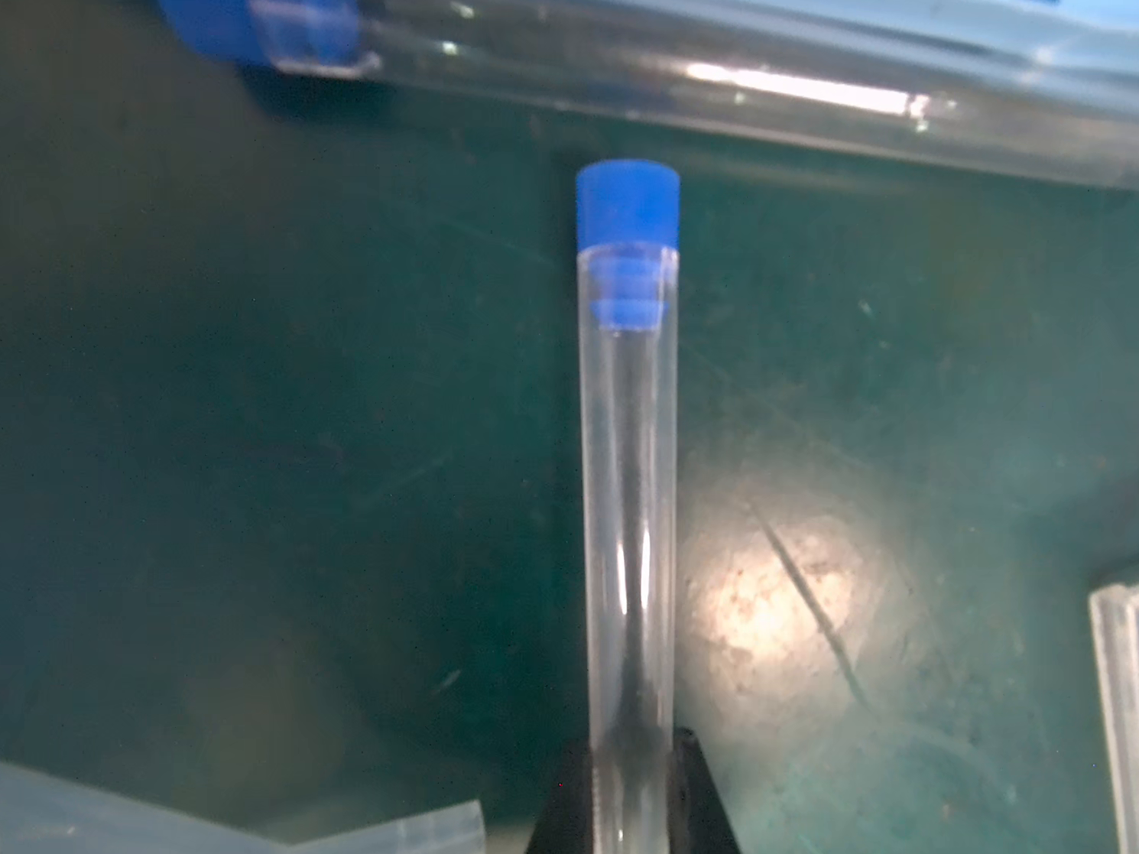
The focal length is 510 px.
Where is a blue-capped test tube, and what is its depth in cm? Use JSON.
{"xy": [623, 189], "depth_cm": 7.7}
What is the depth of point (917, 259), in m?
0.09
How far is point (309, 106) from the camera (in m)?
0.08
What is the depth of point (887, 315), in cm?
9.0
